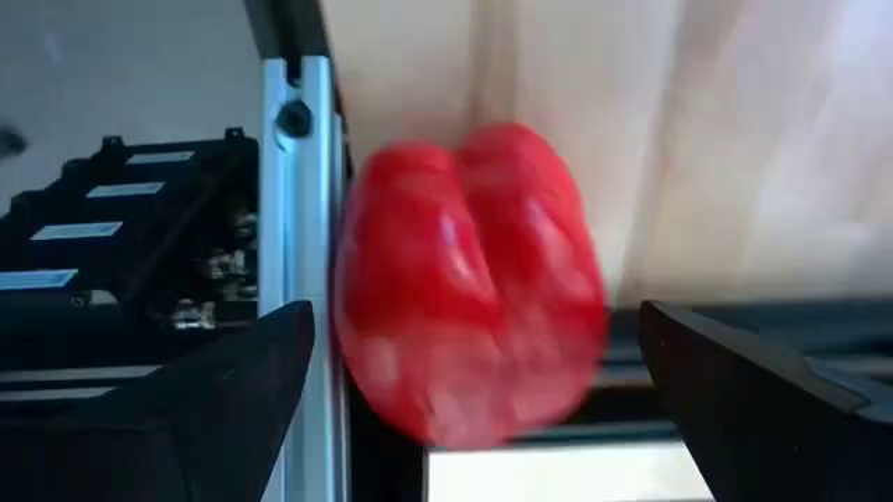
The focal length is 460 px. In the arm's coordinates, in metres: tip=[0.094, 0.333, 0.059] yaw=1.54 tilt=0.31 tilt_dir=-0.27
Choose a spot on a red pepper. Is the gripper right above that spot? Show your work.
Red pepper: at (466, 279)
Going straight down, the gripper lands at: (490, 328)
Gap right in the picture ≈ -0.006 m
Gap up in the picture ≈ 0.014 m
Picture right, in the arm's axes = (cos(yaw), sin(yaw)) = (cos(1.54), sin(1.54)) = (0.031, 1.000)
Picture up, in the arm's axes = (-sin(yaw), cos(yaw)) = (-1.000, 0.031)
Move = gap right × picture right + gap up × picture up = -0.006 × (0.031, 1.000) + 0.014 × (-1.000, 0.031) = (-0.014, -0.006) m
Goal = tip + move = (0.094, 0.333) + (-0.014, -0.006) = (0.080, 0.327) m
Distance to move = √((-0.014)² + (-0.006)²) = 0.015 m
Lined up (within 0.02 m)? 0.015 < 0.02, so yes
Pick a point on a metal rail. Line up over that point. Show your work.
Metal rail: at (310, 209)
Going straight down, the gripper lands at: (490, 328)
Gap right in the picture ≈ -0.053 m
Gap up in the picture ≈ 0.009 m
Picture right, in the arm's axes = (cos(yaw), sin(yaw)) = (cos(1.54), sin(1.54)) = (0.031, 1.000)
Picture up, in the arm's axes = (-sin(yaw), cos(yaw)) = (-1.000, 0.031)
Move = gap right × picture right + gap up × picture up = -0.053 × (0.031, 1.000) + 0.009 × (-1.000, 0.031) = (-0.011, -0.053) m
Goal = tip + move = (0.094, 0.333) + (-0.011, -0.053) = (0.083, 0.280) m
Distance to move = √((-0.011)² + (-0.053)²) = 0.054 m
Already lined up (within 0.02 m)? 0.054 ≥ 0.02, so no
